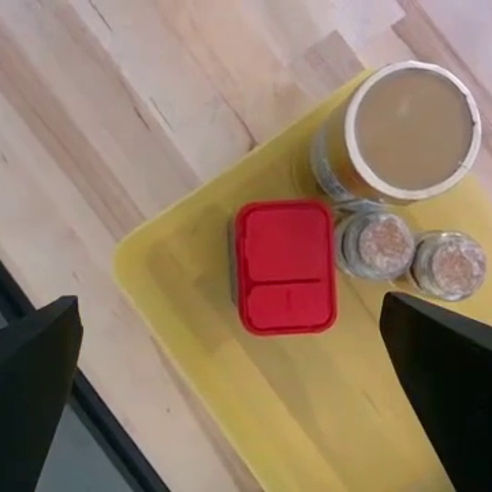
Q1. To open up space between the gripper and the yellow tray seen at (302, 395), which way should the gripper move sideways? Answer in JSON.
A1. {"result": "left"}

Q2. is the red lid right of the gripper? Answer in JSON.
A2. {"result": true}

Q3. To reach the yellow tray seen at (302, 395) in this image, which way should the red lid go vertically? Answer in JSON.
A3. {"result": "down"}

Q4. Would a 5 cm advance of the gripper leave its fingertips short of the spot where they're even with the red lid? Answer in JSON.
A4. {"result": true}

